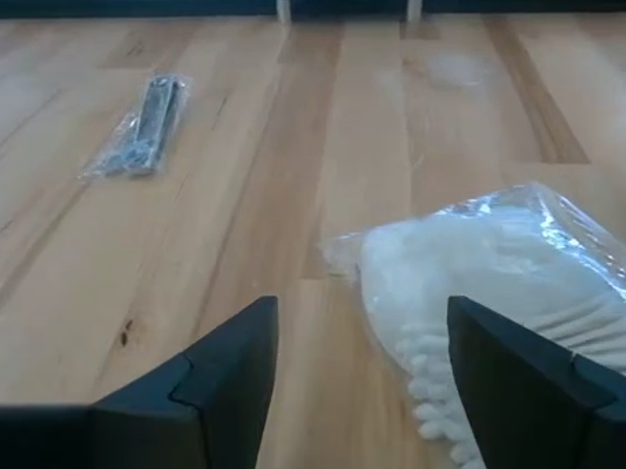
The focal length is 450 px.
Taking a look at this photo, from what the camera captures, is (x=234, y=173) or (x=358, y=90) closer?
(x=234, y=173)

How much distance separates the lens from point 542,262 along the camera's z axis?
15.2cm

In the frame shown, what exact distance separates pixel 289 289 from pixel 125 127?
15.9 cm

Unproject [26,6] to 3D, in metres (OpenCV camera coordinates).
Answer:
(-0.261, -0.209, 0.413)

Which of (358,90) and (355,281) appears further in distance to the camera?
(358,90)

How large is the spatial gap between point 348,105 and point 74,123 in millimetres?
163

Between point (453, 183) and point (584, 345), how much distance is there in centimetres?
9.2

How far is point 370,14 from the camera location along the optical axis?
370mm

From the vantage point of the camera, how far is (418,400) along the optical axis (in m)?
0.132

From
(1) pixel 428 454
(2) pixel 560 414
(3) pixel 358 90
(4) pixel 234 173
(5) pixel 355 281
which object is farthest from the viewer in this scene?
(3) pixel 358 90

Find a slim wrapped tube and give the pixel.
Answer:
(141, 125)

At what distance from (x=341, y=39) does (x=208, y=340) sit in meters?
0.311

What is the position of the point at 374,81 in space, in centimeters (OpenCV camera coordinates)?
(4.0, -9.8, 28.4)

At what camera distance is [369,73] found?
11.52 inches

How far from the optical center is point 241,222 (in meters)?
0.195

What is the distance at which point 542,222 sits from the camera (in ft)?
0.566

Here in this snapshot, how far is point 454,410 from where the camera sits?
0.126 meters

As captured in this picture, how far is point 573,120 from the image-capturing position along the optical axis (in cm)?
23.8
